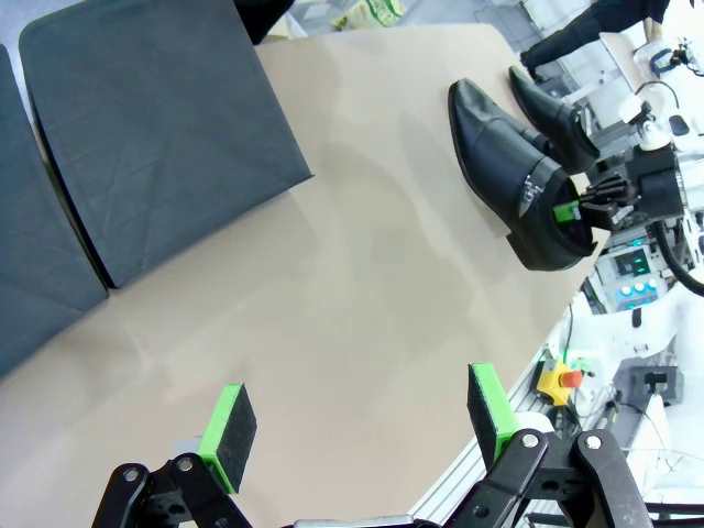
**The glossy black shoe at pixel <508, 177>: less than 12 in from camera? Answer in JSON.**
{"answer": false}

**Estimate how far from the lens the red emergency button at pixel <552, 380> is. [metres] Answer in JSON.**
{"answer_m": 0.737}

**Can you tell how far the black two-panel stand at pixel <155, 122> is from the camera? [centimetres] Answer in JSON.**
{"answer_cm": 29.2}

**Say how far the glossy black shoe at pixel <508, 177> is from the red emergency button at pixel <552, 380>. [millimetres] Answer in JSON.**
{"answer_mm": 503}

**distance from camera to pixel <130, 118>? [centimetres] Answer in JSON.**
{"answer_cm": 27.8}

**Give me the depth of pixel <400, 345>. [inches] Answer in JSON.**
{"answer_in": 18.4}

